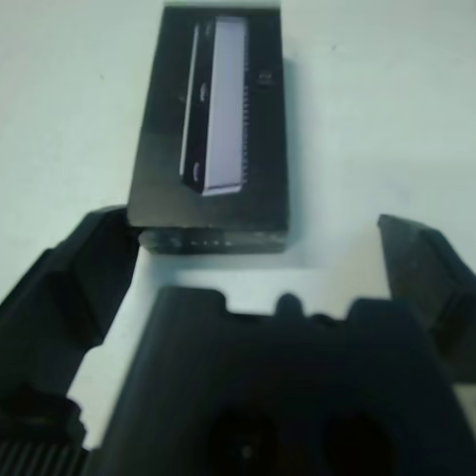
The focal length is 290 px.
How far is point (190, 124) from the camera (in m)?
0.113
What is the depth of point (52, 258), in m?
0.071
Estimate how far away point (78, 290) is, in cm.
7.2
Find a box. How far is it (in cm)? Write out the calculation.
Location: (210, 192)
Opposite edges: (142, 129), (285, 129)
Span in pixels = 285 - 142 = 143 px
Physical span ≈ 5.4 cm
Distance from the camera = focal length · physical span / span in pixels = 290 · 5.4 / 143 = 11.0 cm
